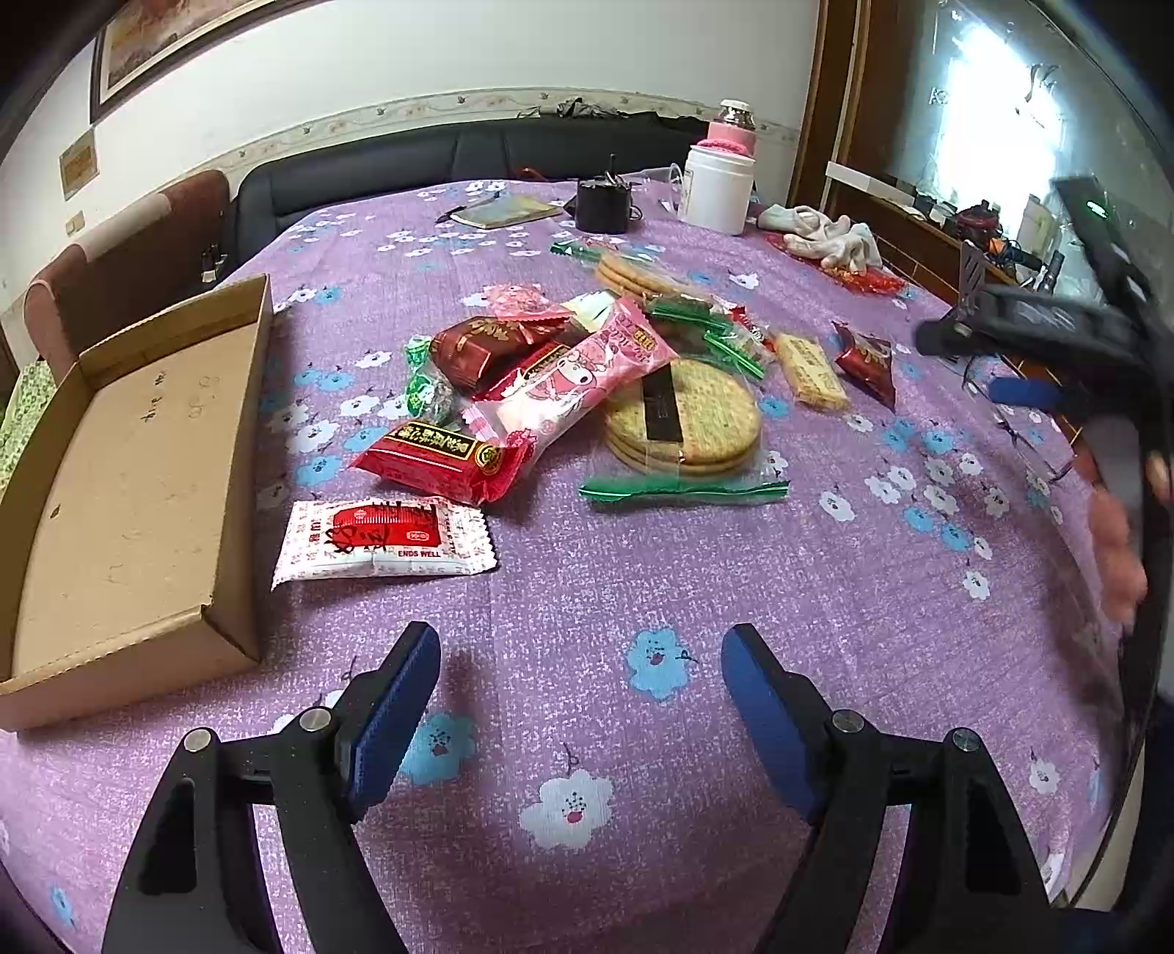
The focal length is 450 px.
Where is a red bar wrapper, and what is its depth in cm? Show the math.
Location: (439, 459)
Edges: (438, 496), (445, 429)
Size in pixels = √((445 − 438)² + (496 − 429)²) = 67 px
Physical size ≈ 2.5 cm
Depth = focal length × physical size ÷ size in pixels = 450 × 2.5 ÷ 67 = 16.8 cm
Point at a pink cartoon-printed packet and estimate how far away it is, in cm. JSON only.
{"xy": [580, 381], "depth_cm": 17.7}
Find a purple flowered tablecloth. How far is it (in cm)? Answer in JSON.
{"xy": [558, 588], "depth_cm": 14.8}
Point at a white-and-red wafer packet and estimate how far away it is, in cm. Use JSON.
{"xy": [381, 539], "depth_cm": 13.8}
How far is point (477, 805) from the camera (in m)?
0.100
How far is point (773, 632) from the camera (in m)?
0.141
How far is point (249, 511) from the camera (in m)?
0.147
